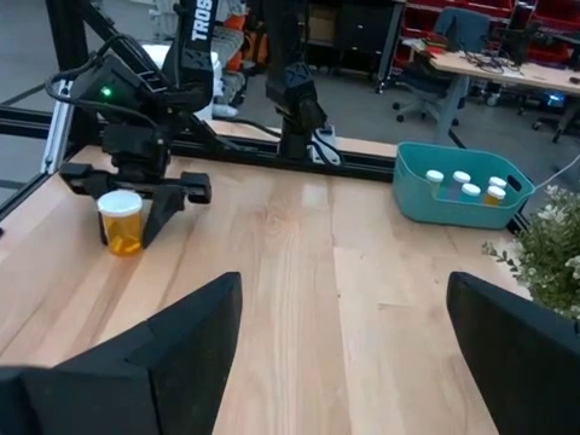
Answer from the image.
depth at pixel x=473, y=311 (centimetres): 9.0
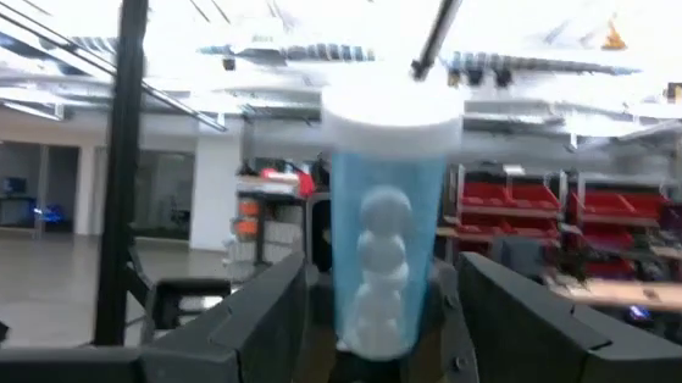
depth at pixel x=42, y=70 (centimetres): 445.4
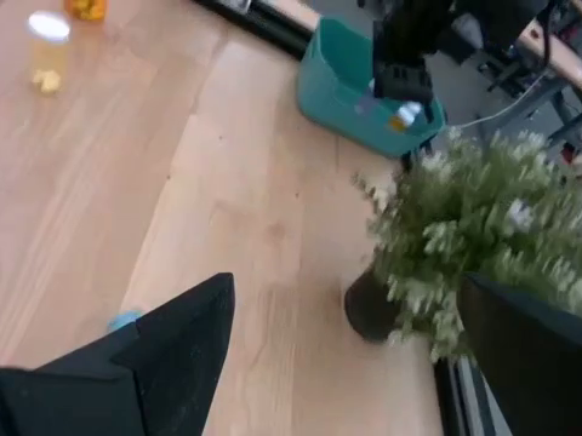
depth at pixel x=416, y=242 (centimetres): 25.8
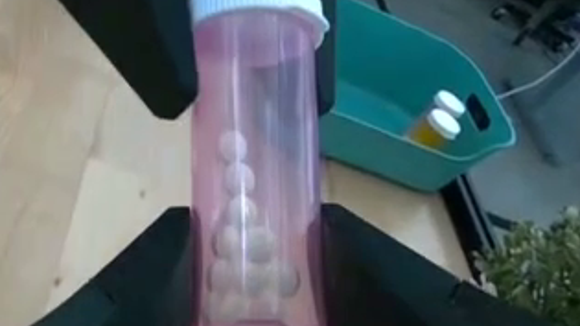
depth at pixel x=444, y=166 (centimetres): 49.6
